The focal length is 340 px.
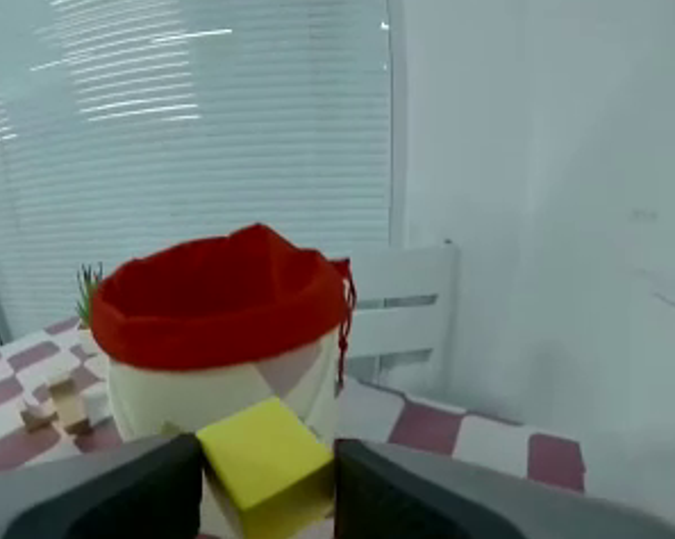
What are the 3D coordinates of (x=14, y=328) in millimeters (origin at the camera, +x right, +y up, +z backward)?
(-924, -175, -723)

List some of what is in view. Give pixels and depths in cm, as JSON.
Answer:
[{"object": "yellow block", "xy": [267, 476], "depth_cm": 9.3}]

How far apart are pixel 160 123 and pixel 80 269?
41.4 centimetres

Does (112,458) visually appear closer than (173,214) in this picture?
Yes

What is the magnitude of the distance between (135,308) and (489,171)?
704 mm

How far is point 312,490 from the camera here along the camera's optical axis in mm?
97

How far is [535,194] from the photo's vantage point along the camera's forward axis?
2.298 ft

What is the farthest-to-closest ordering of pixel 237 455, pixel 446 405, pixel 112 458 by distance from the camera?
pixel 446 405 → pixel 237 455 → pixel 112 458

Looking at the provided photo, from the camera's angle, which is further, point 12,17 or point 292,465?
point 12,17

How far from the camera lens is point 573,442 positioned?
32.3 cm

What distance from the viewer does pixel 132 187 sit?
0.66 meters

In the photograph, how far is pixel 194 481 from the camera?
9.0 cm

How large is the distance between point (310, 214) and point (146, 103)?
42.7 centimetres

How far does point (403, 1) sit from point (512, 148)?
0.37 meters

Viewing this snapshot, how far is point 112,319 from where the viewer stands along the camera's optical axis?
17.1cm

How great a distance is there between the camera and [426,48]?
0.61 metres

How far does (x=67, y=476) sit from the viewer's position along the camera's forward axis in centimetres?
5.5

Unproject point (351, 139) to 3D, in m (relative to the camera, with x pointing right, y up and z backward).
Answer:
(0.033, 0.264, -0.685)
